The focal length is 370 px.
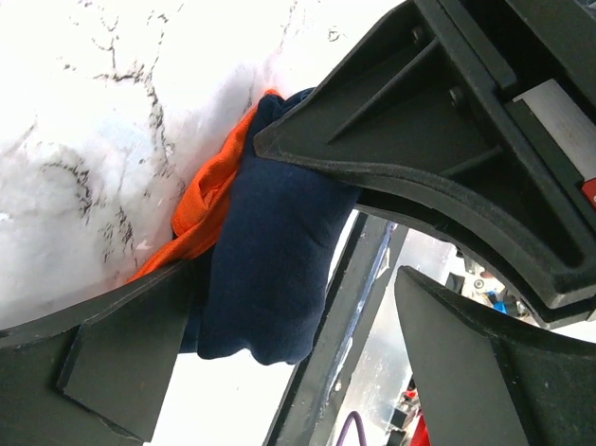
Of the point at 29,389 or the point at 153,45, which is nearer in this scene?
the point at 29,389

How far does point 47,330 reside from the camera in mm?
78

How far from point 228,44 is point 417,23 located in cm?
6.9

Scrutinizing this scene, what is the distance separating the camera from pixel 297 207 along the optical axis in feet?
0.41

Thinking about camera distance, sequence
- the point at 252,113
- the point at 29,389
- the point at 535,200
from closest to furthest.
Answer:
the point at 29,389, the point at 535,200, the point at 252,113

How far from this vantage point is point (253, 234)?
0.12 m

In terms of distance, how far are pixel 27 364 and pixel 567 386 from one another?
0.277ft

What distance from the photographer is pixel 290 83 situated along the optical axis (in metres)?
0.18

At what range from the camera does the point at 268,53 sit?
163mm

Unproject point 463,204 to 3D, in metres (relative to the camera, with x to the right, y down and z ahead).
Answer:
(0.042, -0.005, 0.094)

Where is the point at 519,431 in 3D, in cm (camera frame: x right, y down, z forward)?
(3.8, 3.6, 6.2)

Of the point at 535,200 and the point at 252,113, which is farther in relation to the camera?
the point at 252,113

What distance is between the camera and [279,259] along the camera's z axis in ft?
0.40

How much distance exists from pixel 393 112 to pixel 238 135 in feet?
0.21

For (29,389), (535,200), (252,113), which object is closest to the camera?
(29,389)

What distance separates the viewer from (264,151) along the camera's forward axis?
13.8 centimetres

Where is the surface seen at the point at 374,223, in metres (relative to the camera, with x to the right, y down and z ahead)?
(0.070, 0.000, 0.337)

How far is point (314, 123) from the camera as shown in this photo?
13.5 cm

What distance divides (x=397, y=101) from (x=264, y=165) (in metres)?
0.05

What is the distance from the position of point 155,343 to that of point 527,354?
0.10 m

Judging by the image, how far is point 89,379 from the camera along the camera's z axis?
0.269 feet

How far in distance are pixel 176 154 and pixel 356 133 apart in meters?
0.07

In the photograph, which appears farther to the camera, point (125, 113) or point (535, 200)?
point (125, 113)
